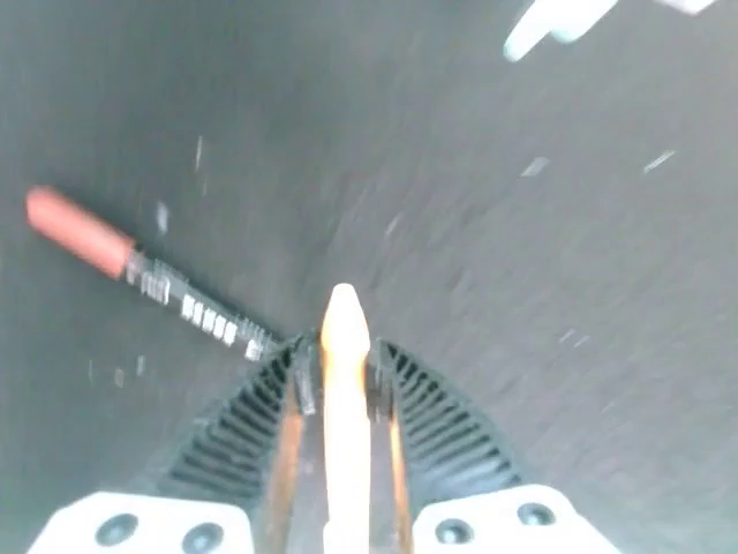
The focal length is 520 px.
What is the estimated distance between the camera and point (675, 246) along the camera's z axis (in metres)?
0.27

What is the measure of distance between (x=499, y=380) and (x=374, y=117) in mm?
138

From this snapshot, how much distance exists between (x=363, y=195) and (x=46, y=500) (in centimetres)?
18.8

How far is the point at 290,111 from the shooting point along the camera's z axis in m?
0.24

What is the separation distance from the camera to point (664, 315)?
26.7 cm

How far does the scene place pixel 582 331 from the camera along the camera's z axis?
25.9 centimetres

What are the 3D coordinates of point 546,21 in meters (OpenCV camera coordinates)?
(0.088, -0.122, 0.259)

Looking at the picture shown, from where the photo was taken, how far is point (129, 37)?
228 mm

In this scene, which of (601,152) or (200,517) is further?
(601,152)

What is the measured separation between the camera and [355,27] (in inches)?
9.63

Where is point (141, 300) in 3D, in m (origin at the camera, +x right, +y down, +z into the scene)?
(-0.096, 0.013, 0.225)

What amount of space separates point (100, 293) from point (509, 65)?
8.47 inches

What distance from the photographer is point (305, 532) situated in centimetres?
23.4

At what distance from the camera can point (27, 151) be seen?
0.22 m

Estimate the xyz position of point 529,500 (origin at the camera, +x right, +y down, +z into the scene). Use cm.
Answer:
(2.5, 3.5, 7.9)

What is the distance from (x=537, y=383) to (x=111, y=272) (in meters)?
0.20

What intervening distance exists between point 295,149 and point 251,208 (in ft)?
0.11

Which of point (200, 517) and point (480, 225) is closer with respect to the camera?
point (200, 517)

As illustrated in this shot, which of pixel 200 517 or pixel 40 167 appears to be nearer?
pixel 200 517

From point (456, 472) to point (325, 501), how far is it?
168mm

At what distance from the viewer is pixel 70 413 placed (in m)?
0.22
